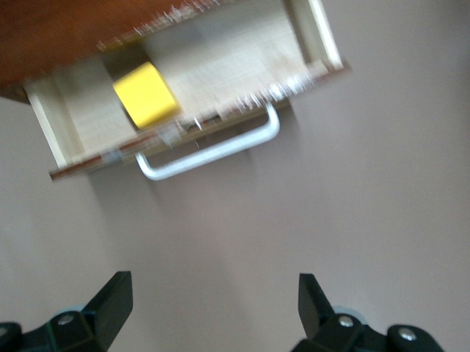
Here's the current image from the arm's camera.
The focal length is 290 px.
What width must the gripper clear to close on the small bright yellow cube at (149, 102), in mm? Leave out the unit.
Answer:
50
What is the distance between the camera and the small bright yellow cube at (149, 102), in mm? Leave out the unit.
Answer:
305
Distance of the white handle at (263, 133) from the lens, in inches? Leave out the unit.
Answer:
13.3
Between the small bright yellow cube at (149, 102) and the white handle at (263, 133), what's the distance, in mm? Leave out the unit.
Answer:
133
